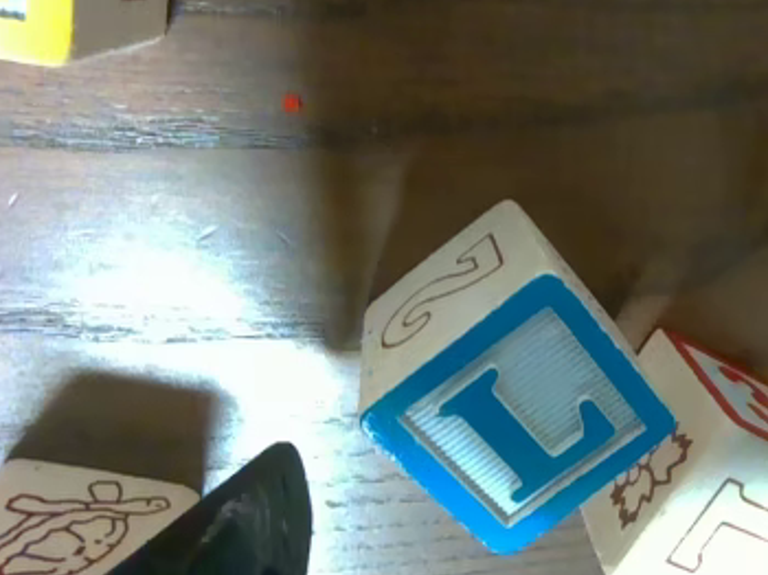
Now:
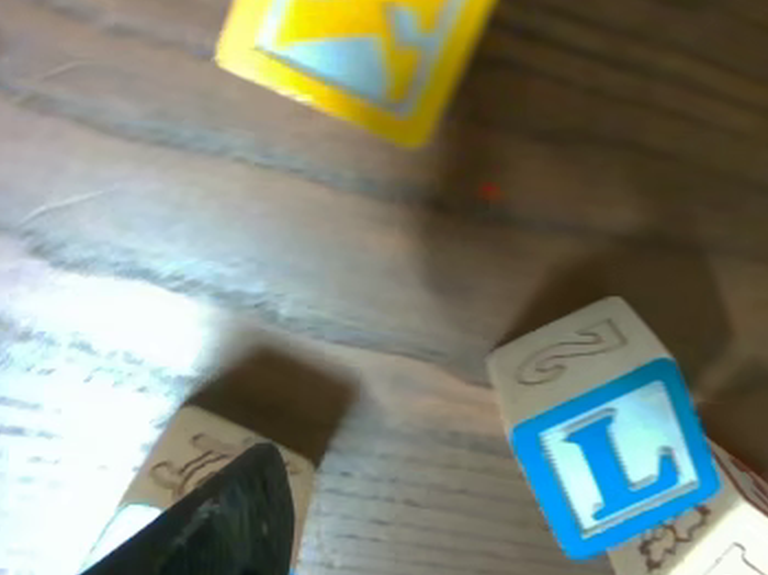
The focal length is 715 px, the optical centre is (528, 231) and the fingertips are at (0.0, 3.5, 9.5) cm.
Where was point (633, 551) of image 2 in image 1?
[605, 501]
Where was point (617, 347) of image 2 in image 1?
[492, 272]
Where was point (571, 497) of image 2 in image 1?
[476, 480]
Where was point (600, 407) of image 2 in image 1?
[474, 360]
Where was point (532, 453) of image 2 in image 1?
[402, 439]
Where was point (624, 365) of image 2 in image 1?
[496, 296]
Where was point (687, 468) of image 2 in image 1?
[622, 410]
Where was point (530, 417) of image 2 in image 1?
[386, 393]
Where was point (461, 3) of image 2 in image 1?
out of view
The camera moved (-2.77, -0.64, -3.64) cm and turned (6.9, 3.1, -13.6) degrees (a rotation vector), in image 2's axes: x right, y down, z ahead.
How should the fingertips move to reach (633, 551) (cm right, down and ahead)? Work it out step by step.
In image 1: (605, 501)
Lens distortion: small
Corrected for the turn = (605, 501) rotated by (-6.9, -3.1, 13.6) degrees = (490, 610)
Shift in x = 490 - 633 = -143 px
Pixels from centre = 490 - 528 = -38 px
Depth = (focal length · move right - pixels from centre · move ahead) / shift = (715 · (-2.77) - (-38) · (-3.64)) / (-143) = (-1980.55 - 138.32) / (-143) = -2118.87 / (-143) = 14.8 cm
Right of the camera = (x - centre x) · depth / focal length = (633 - 528) · 14.8 / 715 = 2.2 cm
Down from the camera = (y - centre y) · depth / focal length = (551 - 231) · 14.8 / 715 = 6.6 cm
Offset = (right, down, depth) - fingertips = (2.2, 6.6, 14.8) - (0.0, 3.5, 9.5) = (2.2, 3.1, 5.3) cm
Would closing now pinch that exact spot? no
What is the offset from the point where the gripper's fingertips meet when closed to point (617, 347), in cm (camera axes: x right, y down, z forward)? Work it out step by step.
In image 1: (492, 272)
Lens distortion: small
Corrected for the turn = (492, 272) rotated by (-6.9, -3.1, 13.6) degrees = (434, 345)
Shift in x = 434 - 617 = -183 px
Pixels from centre = 434 - 528 = -94 px
Depth = (focal length · move right - pixels from centre · move ahead) / shift = (715 · (-2.77) - (-94) · (-3.64)) / (-183) = (-1980.55 - 342.16) / (-183) = -2322.71 / (-183) = 12.7 cm
Right of the camera = (x - centre x) · depth / focal length = (617 - 528) · 12.7 / 715 = 1.6 cm
Down from the camera = (y - centre y) · depth / focal length = (347 - 231) · 12.7 / 715 = 2.1 cm
Offset = (right, down, depth) - fingertips = (1.6, 2.1, 12.7) - (0.0, 3.5, 9.5) = (1.6, -1.4, 3.2) cm
Would closing now pinch that exact spot? no
